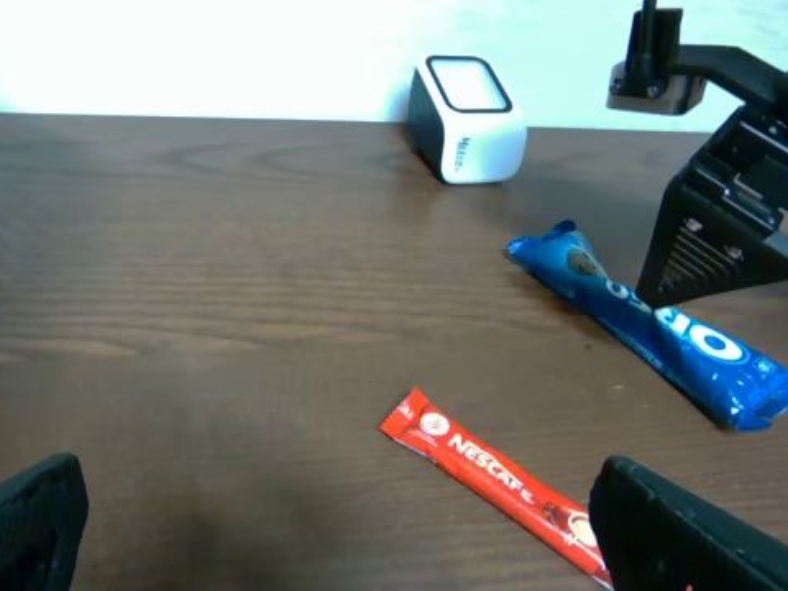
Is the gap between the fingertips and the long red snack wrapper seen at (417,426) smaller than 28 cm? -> yep
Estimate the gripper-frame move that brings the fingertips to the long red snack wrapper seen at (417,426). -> 4.4 cm right / 11.4 cm down / 15.4 cm forward
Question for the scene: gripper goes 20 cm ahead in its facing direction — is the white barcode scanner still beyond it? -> yep
